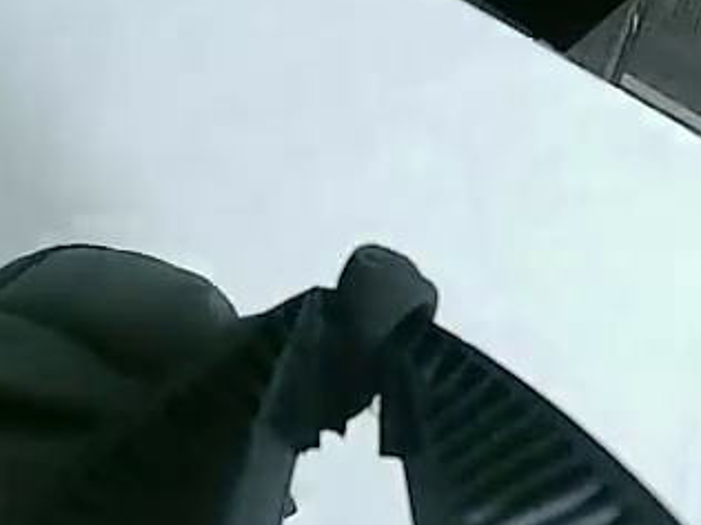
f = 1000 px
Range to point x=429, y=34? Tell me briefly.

It's 34.5 cm away.

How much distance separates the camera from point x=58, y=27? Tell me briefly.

Depth: 31.2 cm.

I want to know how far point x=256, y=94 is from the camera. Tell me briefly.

Its depth is about 32.1 cm.

